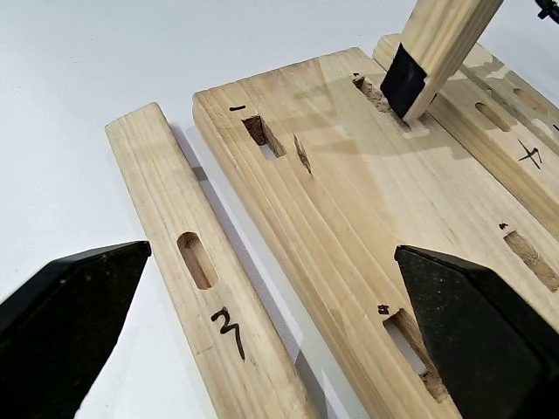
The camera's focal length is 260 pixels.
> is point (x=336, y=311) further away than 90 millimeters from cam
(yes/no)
Yes
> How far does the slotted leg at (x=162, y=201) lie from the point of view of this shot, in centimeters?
Approximately 13.9 centimeters.
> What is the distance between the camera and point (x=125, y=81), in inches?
Looks like 8.1 inches.
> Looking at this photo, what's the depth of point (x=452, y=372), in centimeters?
6.8 centimeters from the camera.
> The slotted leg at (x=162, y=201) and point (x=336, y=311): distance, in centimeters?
About 10.4 centimeters, straight-line.
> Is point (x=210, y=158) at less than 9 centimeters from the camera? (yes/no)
No
